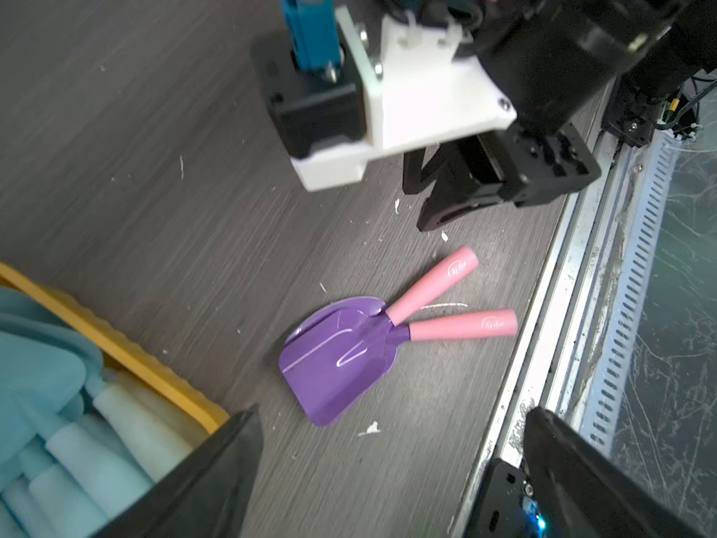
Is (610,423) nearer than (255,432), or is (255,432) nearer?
(255,432)

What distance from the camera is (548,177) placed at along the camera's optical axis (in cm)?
11.8

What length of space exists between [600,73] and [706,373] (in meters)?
0.415

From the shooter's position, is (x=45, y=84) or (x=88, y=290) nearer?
(x=88, y=290)

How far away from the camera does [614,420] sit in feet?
0.954

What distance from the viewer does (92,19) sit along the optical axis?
32.7 centimetres

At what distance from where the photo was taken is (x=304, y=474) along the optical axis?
26.2 centimetres

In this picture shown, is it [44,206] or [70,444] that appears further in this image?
[44,206]

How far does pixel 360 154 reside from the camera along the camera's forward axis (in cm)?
11.2

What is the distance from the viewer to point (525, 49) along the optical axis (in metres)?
0.103

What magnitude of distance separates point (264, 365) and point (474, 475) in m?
0.211

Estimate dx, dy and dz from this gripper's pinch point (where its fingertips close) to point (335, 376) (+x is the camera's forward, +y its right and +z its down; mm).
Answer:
(162, -27, 37)

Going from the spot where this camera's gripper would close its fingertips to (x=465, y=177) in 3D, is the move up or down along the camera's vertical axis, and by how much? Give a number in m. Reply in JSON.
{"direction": "up", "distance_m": 0.089}

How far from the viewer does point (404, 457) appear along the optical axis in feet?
0.889

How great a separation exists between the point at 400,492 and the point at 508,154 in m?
0.271

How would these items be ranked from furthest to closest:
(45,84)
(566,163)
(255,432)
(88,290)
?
(45,84) → (88,290) → (566,163) → (255,432)

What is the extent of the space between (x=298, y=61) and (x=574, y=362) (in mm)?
355

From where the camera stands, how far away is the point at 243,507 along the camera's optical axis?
91 millimetres

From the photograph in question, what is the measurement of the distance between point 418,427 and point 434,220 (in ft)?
0.608

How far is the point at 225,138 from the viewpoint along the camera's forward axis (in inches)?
12.38

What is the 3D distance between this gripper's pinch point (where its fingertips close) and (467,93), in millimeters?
119

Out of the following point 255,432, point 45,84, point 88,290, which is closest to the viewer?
point 255,432

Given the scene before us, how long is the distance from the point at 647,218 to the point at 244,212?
0.477 m

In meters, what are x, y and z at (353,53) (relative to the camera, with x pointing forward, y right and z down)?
(0.101, -0.001, -0.069)

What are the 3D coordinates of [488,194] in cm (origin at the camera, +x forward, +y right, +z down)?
(14.1, 6.4, -3.4)

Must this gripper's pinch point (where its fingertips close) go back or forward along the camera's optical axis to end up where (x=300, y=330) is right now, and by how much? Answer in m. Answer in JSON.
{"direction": "forward", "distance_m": 0.176}

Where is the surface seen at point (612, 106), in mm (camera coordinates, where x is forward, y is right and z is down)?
(364, 341, -205)
